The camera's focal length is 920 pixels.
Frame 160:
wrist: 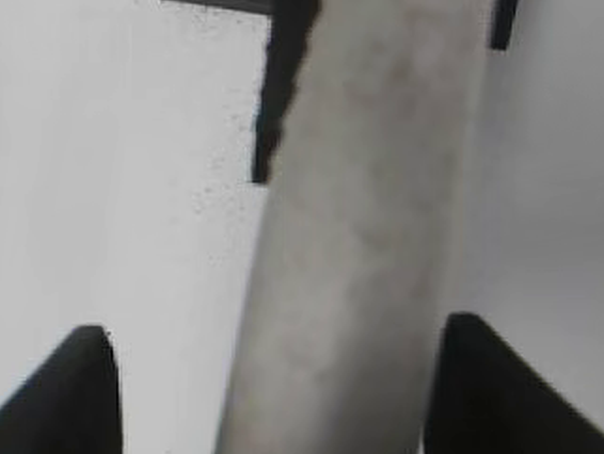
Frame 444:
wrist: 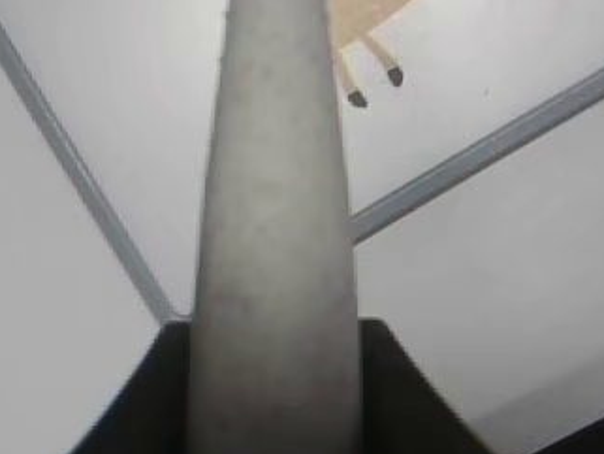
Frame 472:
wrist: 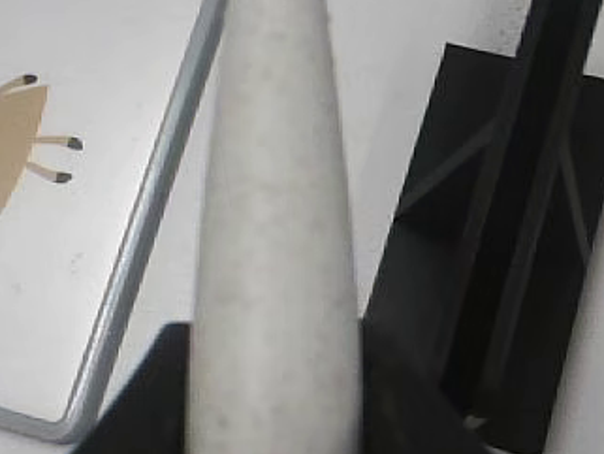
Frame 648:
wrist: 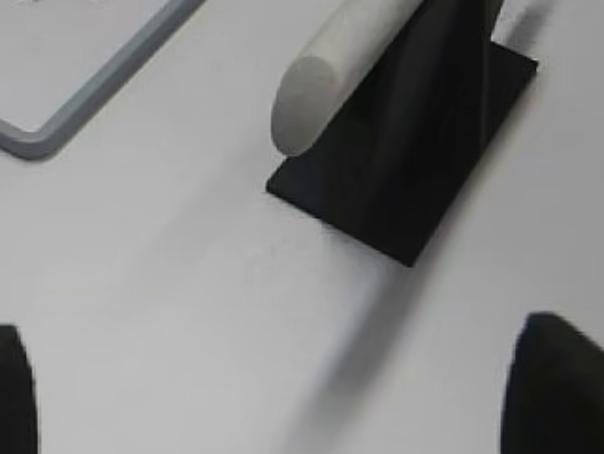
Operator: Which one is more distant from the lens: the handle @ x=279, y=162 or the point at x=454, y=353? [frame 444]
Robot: point at x=454, y=353
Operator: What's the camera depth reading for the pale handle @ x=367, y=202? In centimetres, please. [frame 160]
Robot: 7.0
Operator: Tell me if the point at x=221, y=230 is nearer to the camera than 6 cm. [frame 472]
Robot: No
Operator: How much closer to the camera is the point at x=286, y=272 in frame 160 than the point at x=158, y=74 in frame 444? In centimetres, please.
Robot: 25.6
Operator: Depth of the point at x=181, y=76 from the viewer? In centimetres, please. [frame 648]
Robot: 47.3
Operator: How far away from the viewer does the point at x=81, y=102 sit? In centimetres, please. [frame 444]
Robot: 33.7
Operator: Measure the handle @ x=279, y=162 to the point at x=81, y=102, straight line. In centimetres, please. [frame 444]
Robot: 24.7
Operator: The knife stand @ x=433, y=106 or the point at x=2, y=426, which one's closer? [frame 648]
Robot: point at x=2, y=426
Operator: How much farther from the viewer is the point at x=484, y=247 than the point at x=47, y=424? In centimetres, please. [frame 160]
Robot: 13.6
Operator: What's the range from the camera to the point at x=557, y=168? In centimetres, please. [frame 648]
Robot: 46.2
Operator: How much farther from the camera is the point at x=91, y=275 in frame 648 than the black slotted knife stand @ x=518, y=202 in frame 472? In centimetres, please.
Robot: 13.8
